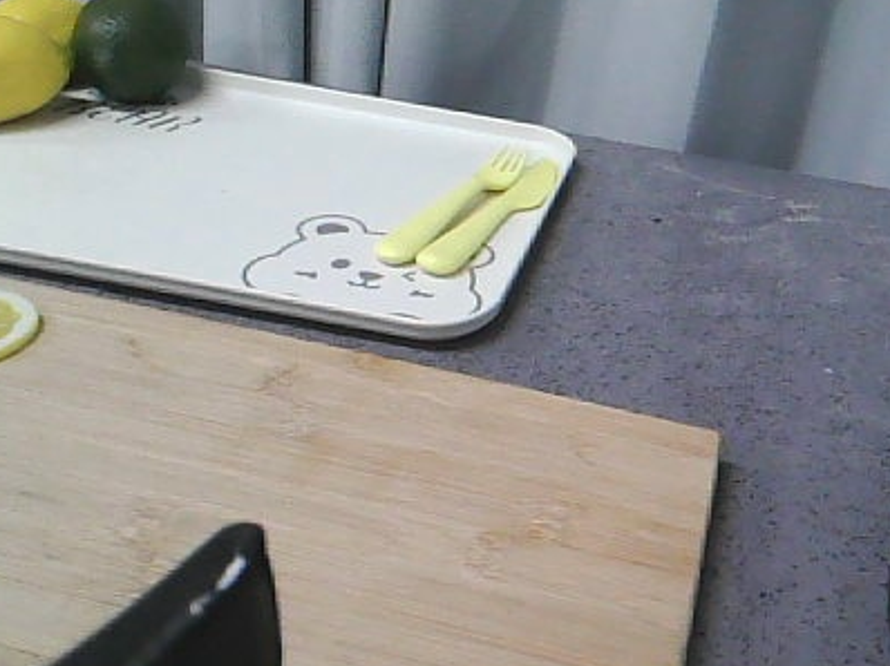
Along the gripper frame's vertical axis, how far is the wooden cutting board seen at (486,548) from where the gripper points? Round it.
Go 0.13 metres down.

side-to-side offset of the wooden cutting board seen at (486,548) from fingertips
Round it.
Close to 0.03 metres to the left.

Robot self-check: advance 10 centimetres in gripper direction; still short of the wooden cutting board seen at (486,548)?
yes

